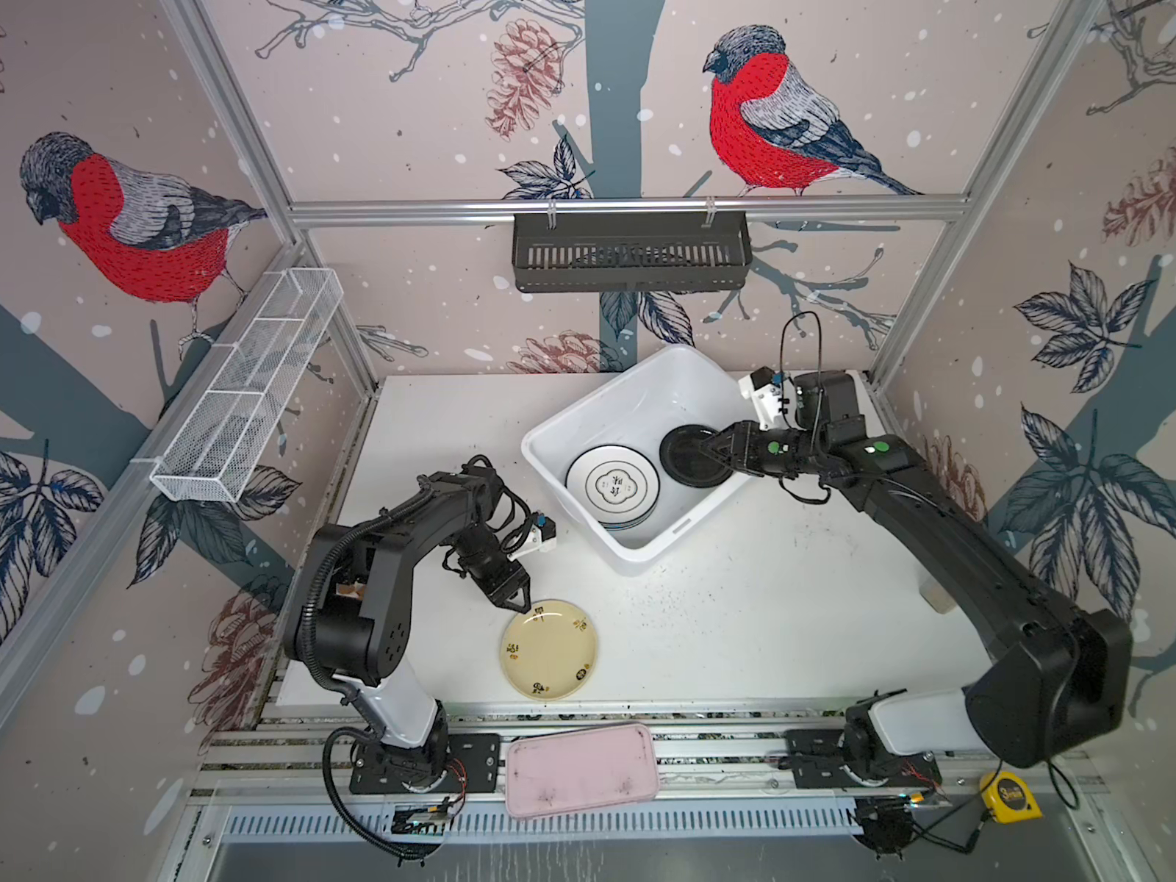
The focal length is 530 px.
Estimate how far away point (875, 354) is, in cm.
121.8
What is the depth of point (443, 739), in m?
0.68
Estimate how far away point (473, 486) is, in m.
0.69
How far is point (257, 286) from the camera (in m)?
0.88
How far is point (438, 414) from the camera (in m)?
1.19
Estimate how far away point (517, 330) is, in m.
1.18
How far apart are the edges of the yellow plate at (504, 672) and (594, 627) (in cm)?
15.6
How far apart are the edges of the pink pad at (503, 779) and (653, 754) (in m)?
0.20
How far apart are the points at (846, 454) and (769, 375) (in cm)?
19.2
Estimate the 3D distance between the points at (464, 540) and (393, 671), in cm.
25.7
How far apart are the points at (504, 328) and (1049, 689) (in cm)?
103.9
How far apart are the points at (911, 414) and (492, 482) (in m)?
0.90
